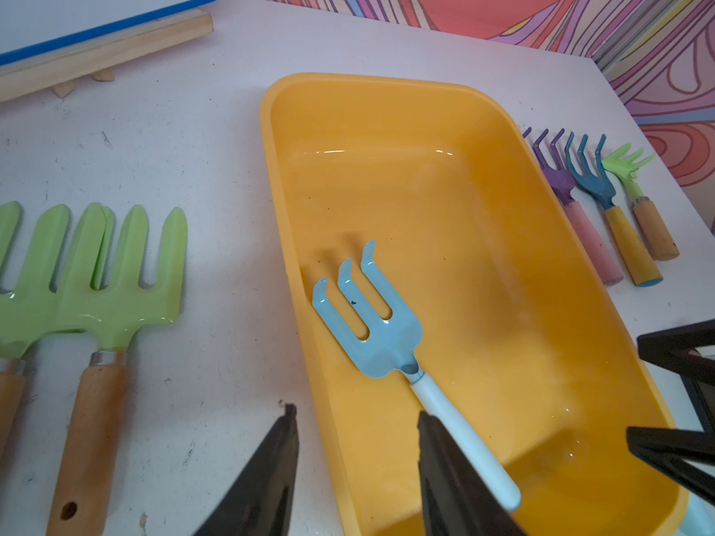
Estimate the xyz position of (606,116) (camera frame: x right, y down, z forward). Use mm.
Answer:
(445, -255, 537)

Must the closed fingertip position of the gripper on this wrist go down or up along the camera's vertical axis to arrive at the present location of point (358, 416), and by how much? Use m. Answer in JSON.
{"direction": "down", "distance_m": 0.053}

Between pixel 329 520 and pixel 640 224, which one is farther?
pixel 640 224

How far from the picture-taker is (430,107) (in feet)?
0.967

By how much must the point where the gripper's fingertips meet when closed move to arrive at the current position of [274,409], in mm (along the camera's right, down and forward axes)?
(-57, 42, 112)

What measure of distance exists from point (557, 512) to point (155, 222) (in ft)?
1.158

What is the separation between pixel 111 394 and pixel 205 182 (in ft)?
0.520

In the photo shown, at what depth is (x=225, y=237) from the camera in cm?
24.1

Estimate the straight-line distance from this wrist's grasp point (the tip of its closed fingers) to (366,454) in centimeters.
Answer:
14.0

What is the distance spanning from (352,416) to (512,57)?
594 millimetres

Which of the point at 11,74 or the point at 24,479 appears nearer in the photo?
the point at 24,479

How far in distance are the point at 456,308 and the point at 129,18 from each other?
355mm

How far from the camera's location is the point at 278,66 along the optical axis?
0.331 m

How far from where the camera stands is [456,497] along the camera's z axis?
0.209ft

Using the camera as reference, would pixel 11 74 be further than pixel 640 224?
No

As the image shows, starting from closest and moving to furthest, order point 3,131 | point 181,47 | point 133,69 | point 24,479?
1. point 24,479
2. point 3,131
3. point 133,69
4. point 181,47

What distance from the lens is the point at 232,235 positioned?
0.798ft

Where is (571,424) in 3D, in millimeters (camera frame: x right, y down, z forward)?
(188, 129, 266)

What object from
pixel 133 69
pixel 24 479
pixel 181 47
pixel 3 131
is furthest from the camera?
pixel 181 47

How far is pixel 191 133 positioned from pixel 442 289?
0.868 ft

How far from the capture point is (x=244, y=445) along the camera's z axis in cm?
19.6

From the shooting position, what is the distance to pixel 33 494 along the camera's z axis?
161mm

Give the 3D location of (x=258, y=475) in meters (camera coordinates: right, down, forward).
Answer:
(-0.023, 0.044, 0.069)

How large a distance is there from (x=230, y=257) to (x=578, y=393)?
318mm

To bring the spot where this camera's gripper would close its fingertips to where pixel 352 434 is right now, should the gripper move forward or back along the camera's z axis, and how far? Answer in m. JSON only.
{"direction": "forward", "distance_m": 0.120}

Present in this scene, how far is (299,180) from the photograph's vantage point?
10.97 inches

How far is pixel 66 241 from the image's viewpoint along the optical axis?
8.14 inches
